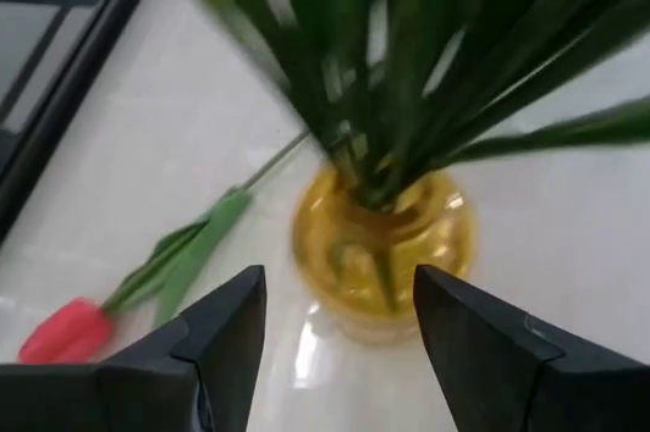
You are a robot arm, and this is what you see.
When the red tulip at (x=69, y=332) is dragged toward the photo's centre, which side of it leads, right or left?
Right
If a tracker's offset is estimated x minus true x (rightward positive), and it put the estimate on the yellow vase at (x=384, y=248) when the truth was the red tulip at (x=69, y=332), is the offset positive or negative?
Positive
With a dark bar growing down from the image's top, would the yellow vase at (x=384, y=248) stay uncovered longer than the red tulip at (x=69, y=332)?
No
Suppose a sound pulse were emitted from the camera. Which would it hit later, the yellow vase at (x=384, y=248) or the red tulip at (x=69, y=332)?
The red tulip
